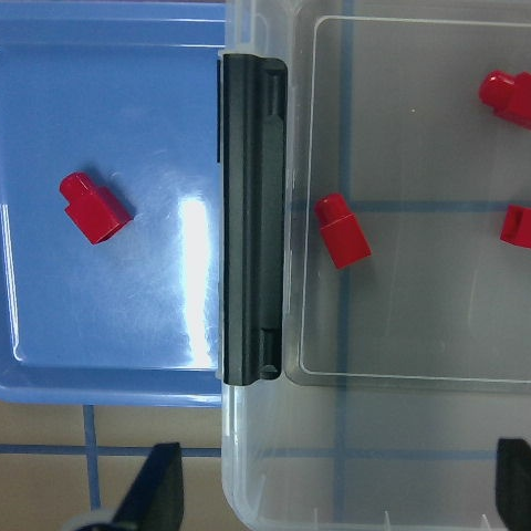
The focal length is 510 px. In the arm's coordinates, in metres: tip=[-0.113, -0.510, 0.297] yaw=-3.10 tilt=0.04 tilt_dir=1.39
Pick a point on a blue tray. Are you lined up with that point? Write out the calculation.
Blue tray: at (58, 89)
Going straight down, the gripper lands at: (315, 280)
Gap right in the image ≈ -0.211 m
Gap up in the image ≈ 0.169 m
Image right, in the arm's axes = (cos(yaw), sin(yaw)) = (cos(-3.10), sin(-3.10)) = (-0.999, -0.042)
Image up, in the arm's axes = (-sin(yaw), cos(yaw)) = (0.042, -0.999)
Move = gap right × image right + gap up × image up = -0.211 × (-0.999, -0.042) + 0.169 × (0.042, -0.999) = (0.218, -0.160) m
New position = tip + move = (-0.113, -0.510) + (0.218, -0.160) = (0.105, -0.670) m
Length of the move = √(0.218² + (-0.160)²) = 0.270 m
Lined up (within 0.02 m)? 0.270 ≥ 0.02, so no
